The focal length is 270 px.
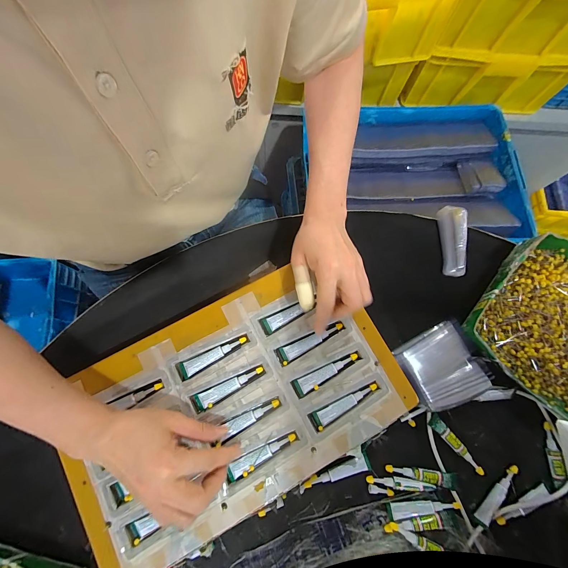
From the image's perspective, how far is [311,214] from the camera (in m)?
0.318

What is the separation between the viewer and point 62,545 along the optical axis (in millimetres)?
314

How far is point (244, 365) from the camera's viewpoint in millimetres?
329

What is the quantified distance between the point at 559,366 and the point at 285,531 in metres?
0.416

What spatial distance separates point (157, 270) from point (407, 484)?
42.9 centimetres

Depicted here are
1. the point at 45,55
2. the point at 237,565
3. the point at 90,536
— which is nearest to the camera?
the point at 45,55

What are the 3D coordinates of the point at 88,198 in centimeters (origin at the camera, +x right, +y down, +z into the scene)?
(-15.2, -6.6, 21.3)

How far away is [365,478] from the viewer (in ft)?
1.132

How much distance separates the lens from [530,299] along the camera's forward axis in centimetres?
37.9

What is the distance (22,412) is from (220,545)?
26.3cm

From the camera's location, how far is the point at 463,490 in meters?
0.347

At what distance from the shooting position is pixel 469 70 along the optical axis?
622 millimetres

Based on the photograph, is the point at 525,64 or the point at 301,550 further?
the point at 525,64

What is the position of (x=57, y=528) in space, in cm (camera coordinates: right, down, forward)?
(-26.4, 28.6, 32.0)

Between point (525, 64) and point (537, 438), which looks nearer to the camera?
point (537, 438)

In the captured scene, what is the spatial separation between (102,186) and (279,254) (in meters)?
0.236

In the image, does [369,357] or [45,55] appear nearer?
[45,55]

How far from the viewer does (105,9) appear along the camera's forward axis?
13.1 cm

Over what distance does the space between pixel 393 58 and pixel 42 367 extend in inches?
30.43

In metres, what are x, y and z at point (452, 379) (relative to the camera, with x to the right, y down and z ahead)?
(0.222, 0.126, 0.360)

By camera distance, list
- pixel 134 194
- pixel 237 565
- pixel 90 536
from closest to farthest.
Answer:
pixel 134 194, pixel 90 536, pixel 237 565

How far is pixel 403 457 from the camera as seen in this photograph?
0.352m

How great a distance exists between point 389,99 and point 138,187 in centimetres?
71.7
